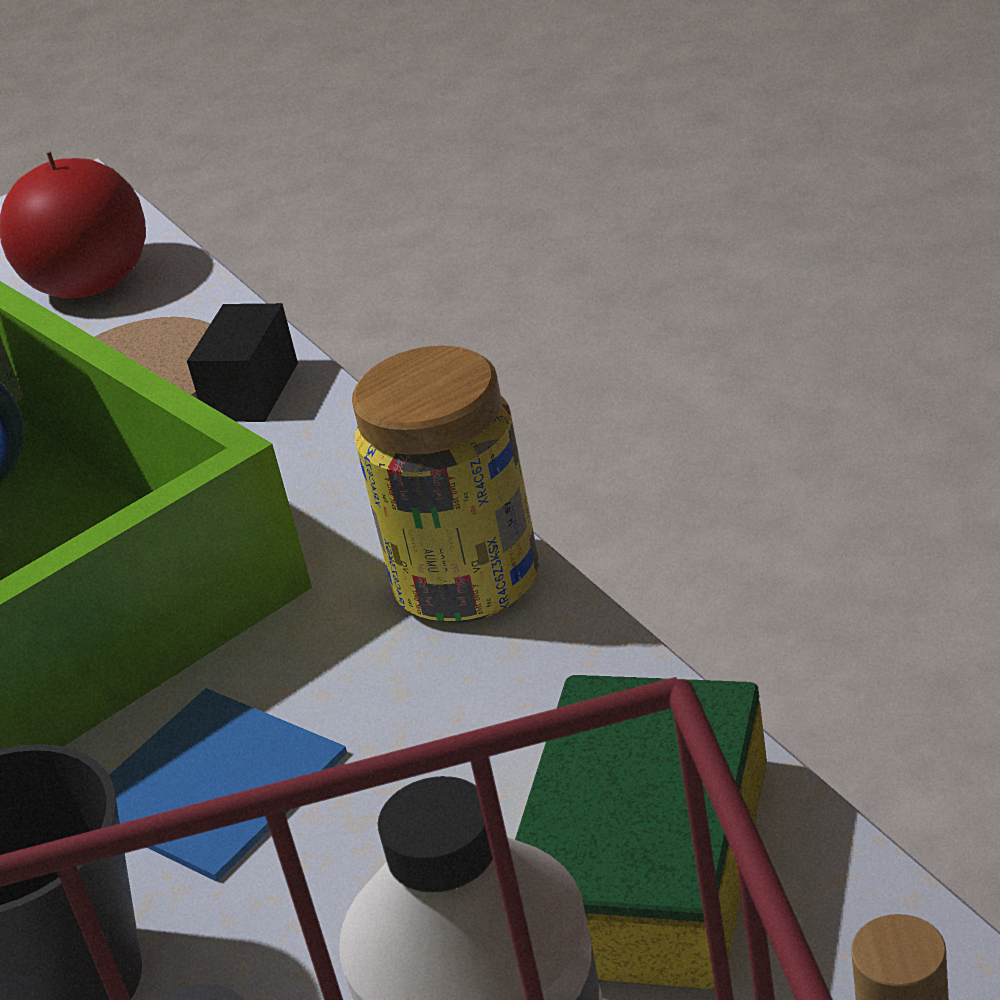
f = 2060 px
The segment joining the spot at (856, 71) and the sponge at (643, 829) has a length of 2.318 m.
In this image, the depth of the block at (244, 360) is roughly 0.963 m.
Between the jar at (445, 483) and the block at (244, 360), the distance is 0.209 m.
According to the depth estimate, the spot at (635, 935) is 0.655 m from the camera.
